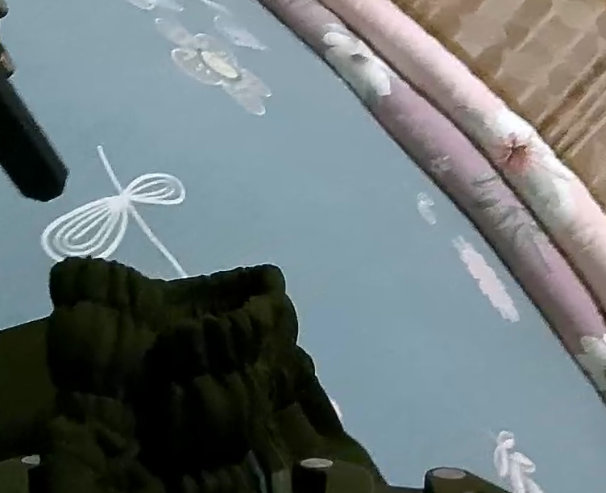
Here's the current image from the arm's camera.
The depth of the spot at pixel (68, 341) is 0.101 m.
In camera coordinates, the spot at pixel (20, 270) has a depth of 0.242 m.
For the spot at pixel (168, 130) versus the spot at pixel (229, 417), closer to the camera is the spot at pixel (229, 417).
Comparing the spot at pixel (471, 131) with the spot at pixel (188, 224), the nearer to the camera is the spot at pixel (188, 224).
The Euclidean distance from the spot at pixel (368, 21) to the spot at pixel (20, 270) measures 1.137 m.
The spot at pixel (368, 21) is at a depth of 1.228 m.
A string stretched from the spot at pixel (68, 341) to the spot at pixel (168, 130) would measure 0.372 m.
